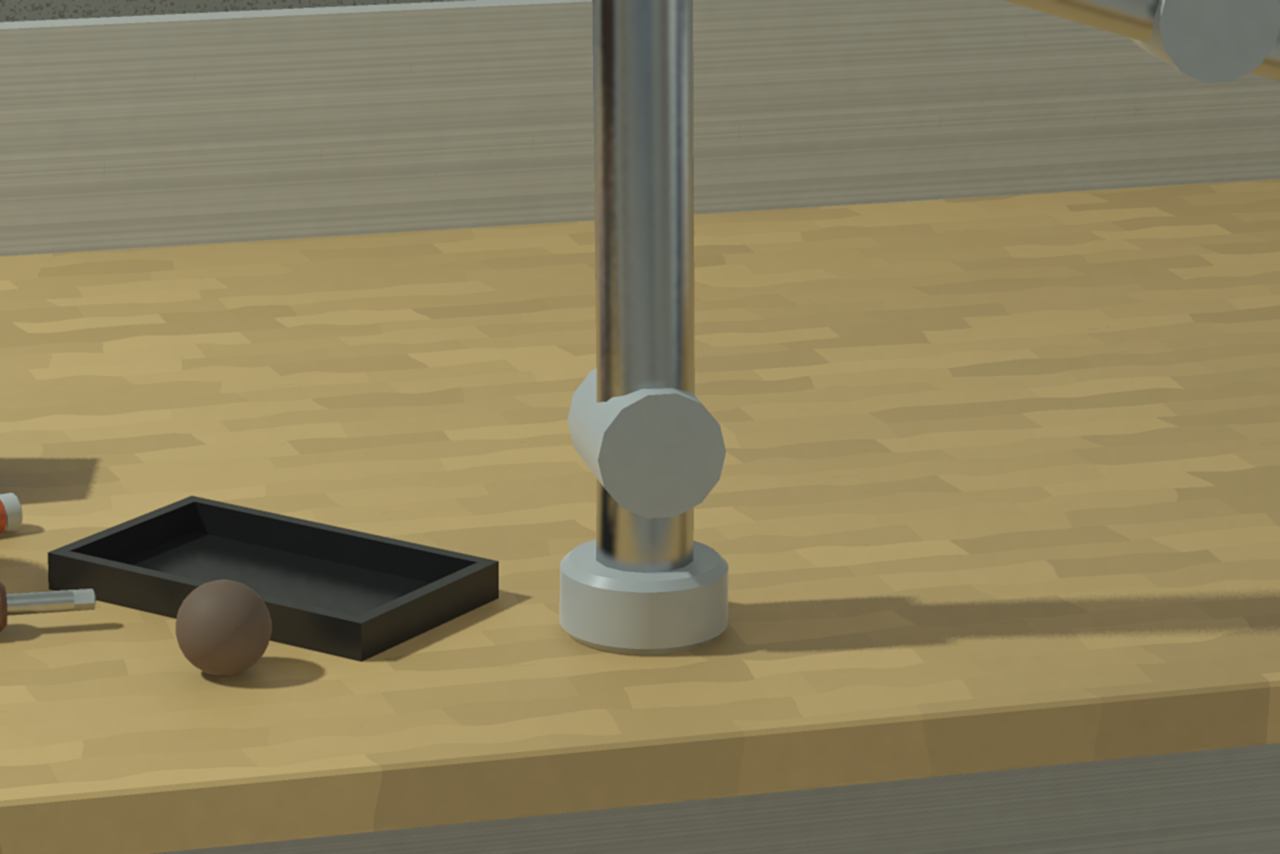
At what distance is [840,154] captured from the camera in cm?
291.1

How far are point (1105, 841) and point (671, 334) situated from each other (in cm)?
113.4

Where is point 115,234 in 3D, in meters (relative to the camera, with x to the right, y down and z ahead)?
(-0.319, -0.117, 2.788)

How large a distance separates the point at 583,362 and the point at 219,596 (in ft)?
1.832

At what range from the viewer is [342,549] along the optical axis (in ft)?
7.203

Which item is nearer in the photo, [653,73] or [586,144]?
[653,73]

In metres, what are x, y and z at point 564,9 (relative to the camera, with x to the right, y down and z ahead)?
(-0.047, -0.258, 2.831)

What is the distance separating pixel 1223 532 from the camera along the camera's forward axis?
7.449ft

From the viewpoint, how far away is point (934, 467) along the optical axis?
2.371 m

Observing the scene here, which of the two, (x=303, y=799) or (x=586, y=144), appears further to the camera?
(x=586, y=144)

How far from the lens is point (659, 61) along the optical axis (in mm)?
2021

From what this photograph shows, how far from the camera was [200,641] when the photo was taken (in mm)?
2030

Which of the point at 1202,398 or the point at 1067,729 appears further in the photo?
the point at 1202,398

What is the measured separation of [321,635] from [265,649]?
0.134 ft

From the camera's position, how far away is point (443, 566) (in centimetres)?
216.4

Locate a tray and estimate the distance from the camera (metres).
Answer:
[288,570], 2.187 metres

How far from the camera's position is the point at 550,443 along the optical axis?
240.6cm

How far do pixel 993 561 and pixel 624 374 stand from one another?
10.04 inches
